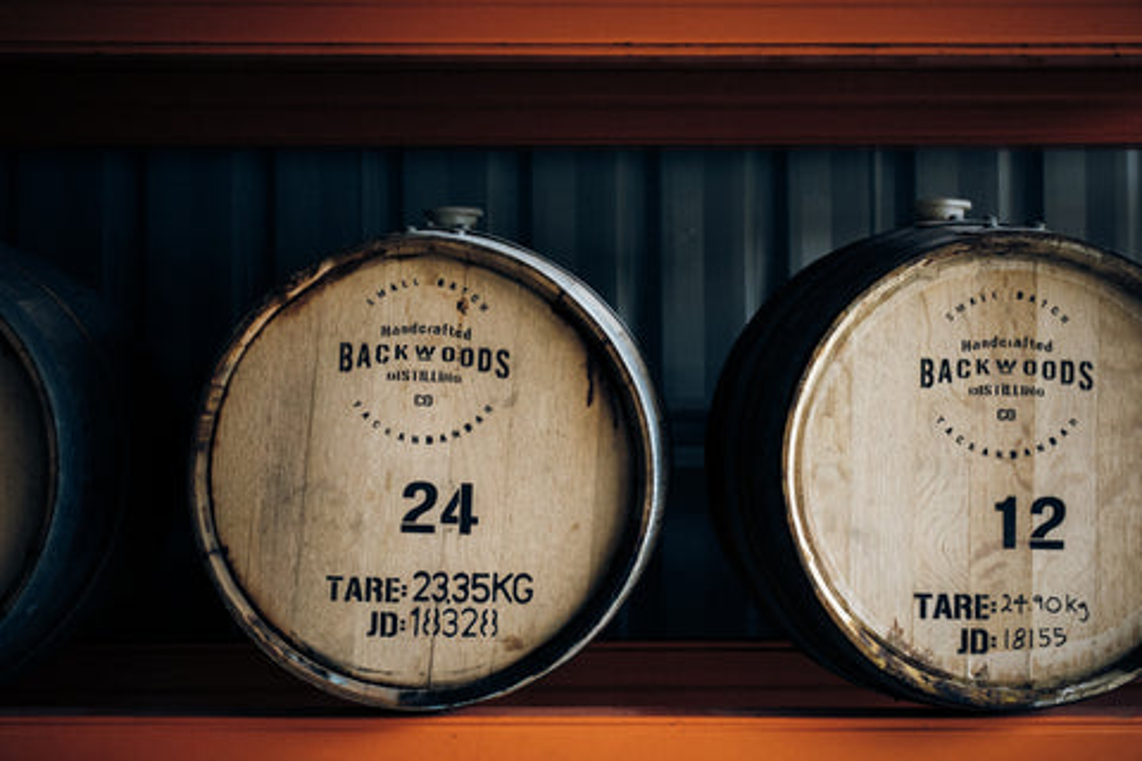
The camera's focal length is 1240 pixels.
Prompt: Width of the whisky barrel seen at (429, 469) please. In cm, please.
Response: 44.0 centimeters.

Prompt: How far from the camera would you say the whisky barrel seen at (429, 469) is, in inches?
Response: 45.0 inches.

